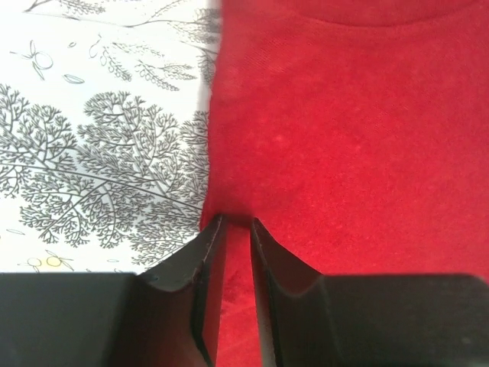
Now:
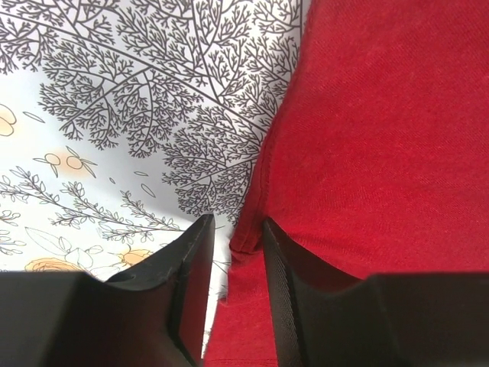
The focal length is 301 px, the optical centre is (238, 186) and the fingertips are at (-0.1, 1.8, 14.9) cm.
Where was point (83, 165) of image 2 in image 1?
[62, 262]
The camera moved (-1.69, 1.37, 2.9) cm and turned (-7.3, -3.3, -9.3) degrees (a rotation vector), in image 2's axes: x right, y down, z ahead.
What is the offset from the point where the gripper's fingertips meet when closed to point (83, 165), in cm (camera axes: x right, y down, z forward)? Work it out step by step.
Same point in image 1: (62, 262)
Lens distortion: small
Without the rotation = (62, 262) rotated by (7.3, 3.3, 9.3) degrees = (81, 194)
Shift in y = 194 − 165 = 29 px
Pixels from centre = 194 − 186 = 8 px
Depth = (focal length × move down − pixels from centre × move ahead) / shift = (301 × 1.37 − 8 × 2.9) / 29 = (412.37 − 23.2) / 29 = 389.17 / 29 = 13.4 cm
Right of the camera = (x − centre x) × depth / focal length = (83 − 238) × 13.4 / 301 = -6.9 cm
Down from the camera = (y − centre y) × depth / focal length = (165 − 186) × 13.4 / 301 = -0.9 cm
From the fingertips = (right, down, depth) − fingertips = (-6.9, -0.9, 13.4) − (-0.1, 1.8, 14.9) = (-6.8, -2.7, -1.5) cm
Between the fingers? no
